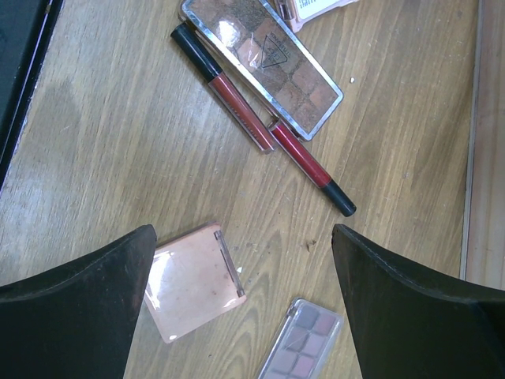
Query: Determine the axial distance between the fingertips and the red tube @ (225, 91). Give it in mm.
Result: 109 millimeters
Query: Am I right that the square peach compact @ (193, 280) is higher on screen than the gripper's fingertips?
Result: no
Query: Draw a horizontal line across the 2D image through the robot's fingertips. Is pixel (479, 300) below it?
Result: yes
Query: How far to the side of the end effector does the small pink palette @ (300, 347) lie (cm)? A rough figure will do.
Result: 5 centimeters to the right
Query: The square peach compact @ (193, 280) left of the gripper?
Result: yes
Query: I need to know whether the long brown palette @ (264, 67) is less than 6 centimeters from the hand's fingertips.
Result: no
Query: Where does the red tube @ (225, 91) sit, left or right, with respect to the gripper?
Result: left
